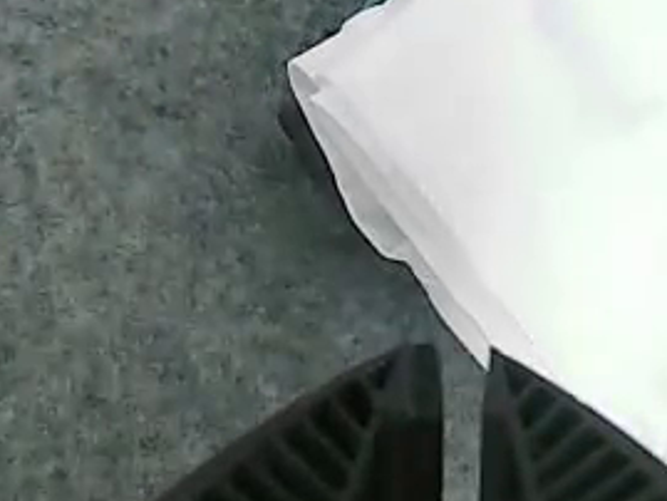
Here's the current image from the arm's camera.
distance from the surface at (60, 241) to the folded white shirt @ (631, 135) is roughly fifteen centimetres
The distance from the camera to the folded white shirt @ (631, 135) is thirty centimetres.
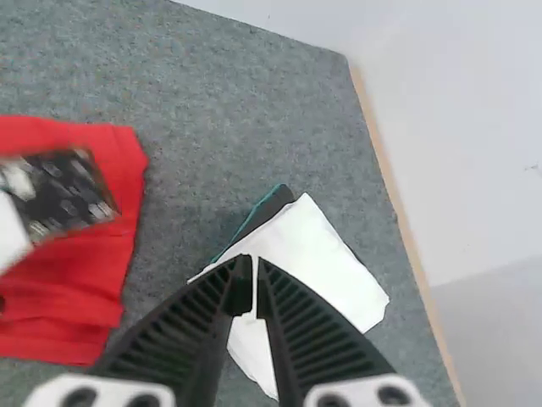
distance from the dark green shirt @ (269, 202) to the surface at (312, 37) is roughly thirty-four centimetres
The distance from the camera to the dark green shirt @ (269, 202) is forty-one centimetres.
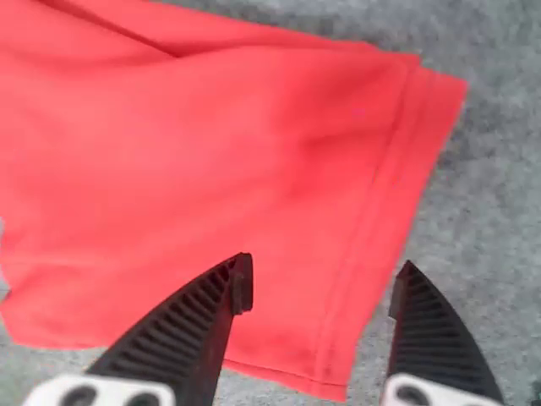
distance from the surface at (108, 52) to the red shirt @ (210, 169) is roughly six centimetres
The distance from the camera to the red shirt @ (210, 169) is sixteen centimetres.
